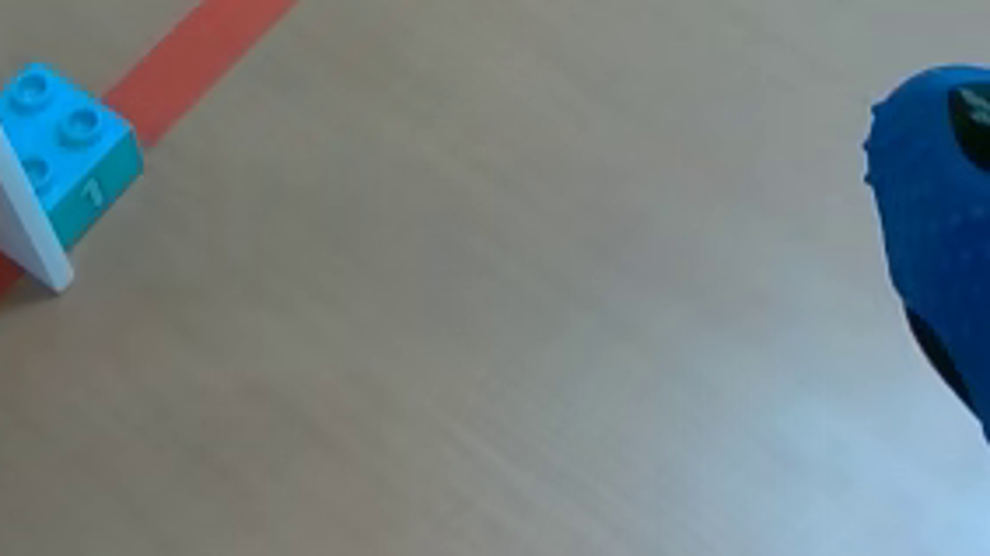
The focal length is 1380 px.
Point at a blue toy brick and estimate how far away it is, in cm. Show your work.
Location: (78, 145)
Edge pixels: (35, 63), (107, 207)
Span in the image = sqrt((107 - 35)^2 + (207 - 63)^2) = 161 px
Real span: about 3.9 cm
Depth = focal length * real span / span in the image = 1380 * 3.9 / 161 = 33.4 cm
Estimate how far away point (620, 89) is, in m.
0.348
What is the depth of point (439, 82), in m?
0.350
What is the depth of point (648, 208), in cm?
33.1
